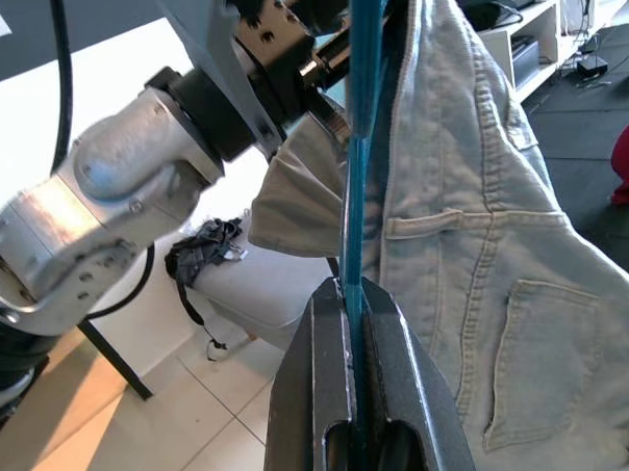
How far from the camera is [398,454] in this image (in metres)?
0.064

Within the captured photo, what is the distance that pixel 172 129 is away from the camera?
0.646 feet

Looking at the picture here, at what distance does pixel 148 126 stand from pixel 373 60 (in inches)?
6.19

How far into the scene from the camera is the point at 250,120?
196 millimetres

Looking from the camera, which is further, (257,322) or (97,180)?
(257,322)

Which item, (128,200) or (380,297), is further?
(128,200)

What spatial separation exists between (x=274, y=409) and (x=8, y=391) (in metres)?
0.260

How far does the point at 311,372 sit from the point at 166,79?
0.191m

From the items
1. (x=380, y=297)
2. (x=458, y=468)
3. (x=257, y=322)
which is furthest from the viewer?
(x=257, y=322)

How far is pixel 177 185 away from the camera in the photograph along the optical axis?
212mm

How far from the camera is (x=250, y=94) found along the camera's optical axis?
179 mm

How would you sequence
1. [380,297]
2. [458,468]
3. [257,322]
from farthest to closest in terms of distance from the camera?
[257,322]
[380,297]
[458,468]

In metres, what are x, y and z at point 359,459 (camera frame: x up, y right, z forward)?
(-0.036, 0.007, 0.068)

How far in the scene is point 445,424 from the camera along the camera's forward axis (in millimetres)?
66

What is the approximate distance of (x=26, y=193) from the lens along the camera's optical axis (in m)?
0.206

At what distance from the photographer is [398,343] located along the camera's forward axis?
0.076 m

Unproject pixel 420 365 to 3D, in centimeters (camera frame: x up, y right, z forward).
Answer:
(-2.3, 1.8, 7.4)

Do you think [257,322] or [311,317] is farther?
[257,322]

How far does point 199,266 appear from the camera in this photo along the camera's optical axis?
3.762 ft

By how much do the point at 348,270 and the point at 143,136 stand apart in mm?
151

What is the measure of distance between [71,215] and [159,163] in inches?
2.00

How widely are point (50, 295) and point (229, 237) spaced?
3.308 feet

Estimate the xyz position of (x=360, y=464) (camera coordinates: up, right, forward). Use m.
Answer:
(-0.037, 0.007, 0.068)
